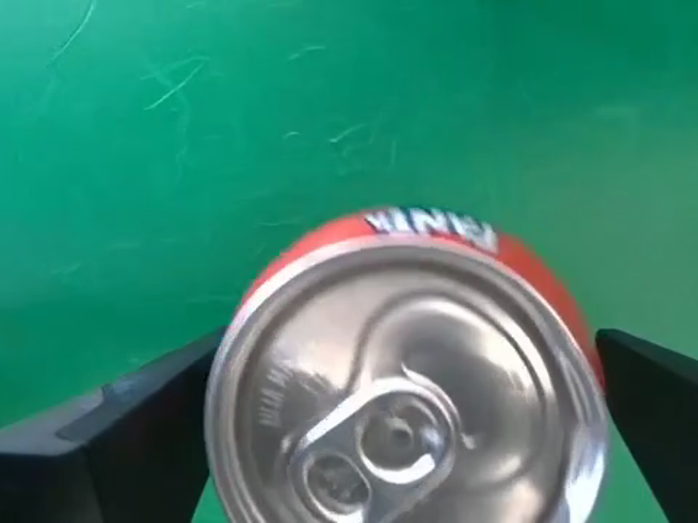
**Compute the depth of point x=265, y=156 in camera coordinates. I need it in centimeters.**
19.0 centimeters

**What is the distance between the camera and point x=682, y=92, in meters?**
0.163 meters

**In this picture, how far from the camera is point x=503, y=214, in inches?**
6.9 inches

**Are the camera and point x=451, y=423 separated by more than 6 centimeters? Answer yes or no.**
Yes

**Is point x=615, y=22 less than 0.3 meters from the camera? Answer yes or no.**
Yes

